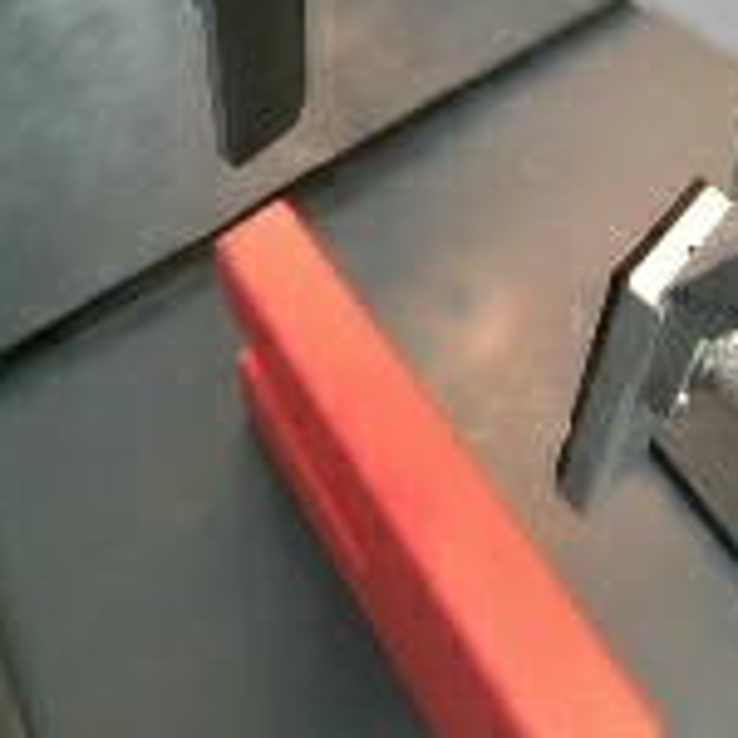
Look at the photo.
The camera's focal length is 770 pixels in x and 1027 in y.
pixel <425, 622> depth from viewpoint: 185 mm
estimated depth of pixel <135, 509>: 256 mm
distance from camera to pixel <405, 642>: 205 mm
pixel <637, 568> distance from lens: 244 mm
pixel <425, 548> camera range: 177 mm
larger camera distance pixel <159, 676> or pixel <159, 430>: Pixel <159, 430>
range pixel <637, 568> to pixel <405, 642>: 85 mm
